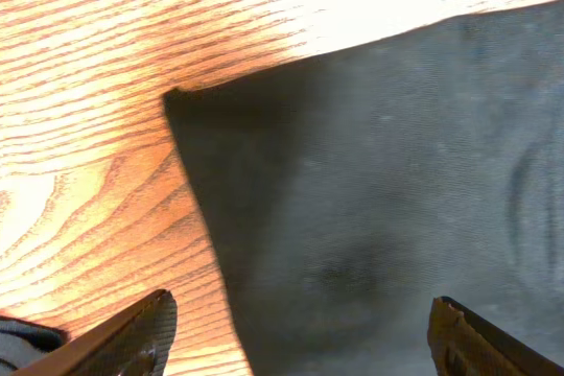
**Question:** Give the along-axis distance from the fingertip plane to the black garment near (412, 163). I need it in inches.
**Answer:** 3.3 inches

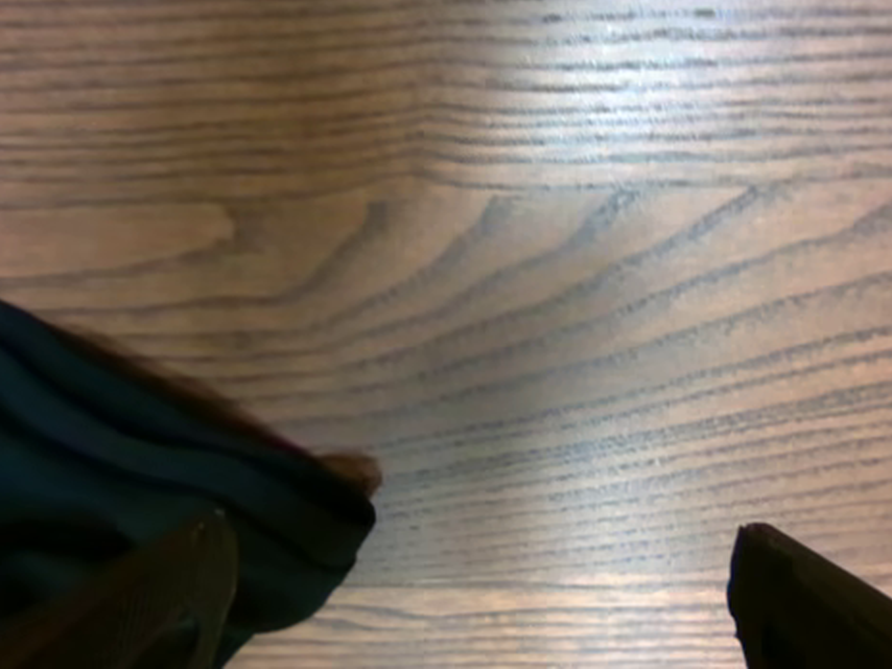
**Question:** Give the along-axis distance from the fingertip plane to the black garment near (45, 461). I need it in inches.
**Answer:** 2.5 inches

